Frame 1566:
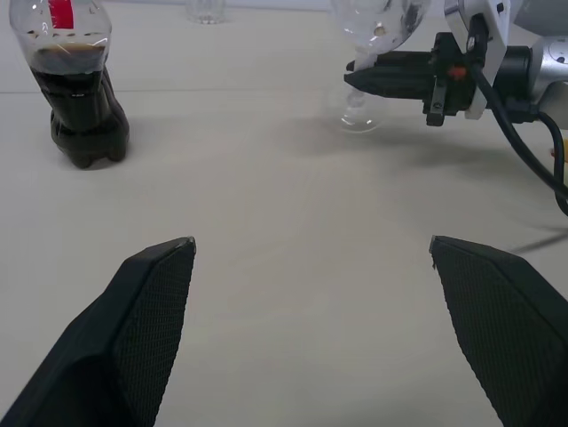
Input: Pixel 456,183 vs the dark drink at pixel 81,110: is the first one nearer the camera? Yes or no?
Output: no
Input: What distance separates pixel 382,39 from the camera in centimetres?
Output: 27.5 cm
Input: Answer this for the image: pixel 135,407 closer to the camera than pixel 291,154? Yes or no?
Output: yes
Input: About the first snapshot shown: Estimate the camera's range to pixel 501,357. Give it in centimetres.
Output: 7.0 cm
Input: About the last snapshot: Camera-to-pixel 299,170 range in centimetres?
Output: 30.4 cm
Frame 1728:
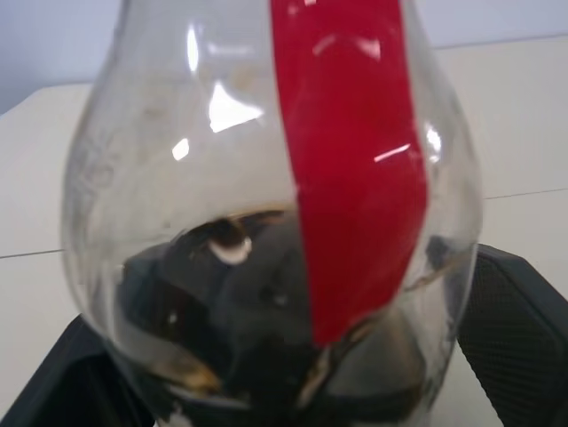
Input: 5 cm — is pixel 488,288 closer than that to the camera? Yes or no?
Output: no
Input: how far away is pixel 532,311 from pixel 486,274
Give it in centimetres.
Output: 1.2 cm
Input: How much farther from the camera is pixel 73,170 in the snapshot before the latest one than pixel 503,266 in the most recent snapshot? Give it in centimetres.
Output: 20.2 cm
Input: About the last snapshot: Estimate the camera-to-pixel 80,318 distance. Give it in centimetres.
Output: 7.4 cm
